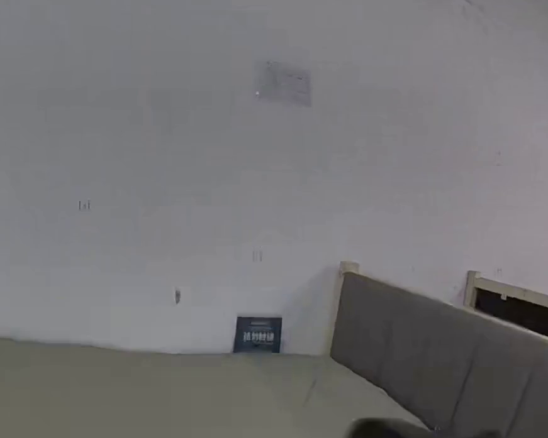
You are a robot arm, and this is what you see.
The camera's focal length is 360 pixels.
**How far off is the point at (314,70) from whoever took this picture (inches)? No need to be exact.**
About 53 in.

**What's the 3D distance the point at (116,278) to the point at (335,289) (inches)? No need to be exact.**
About 32 in.

**If I'm looking through this camera, how far away is the point at (180,123) (inches)? No need to be exact.**
About 46 in.

**Determine whether the point at (335,289) is positioned at a distance of less than 40 in from the camera.**
Nope.

**Does the point at (176,337) lie farther from the camera than the point at (314,283)?**
Nope.

**Which is the far one, the point at (89,396) or the point at (116,278)?**
The point at (116,278).

**distance the point at (314,283) and the point at (180,123)
I need it in inches. No need to be exact.**
About 30 in.

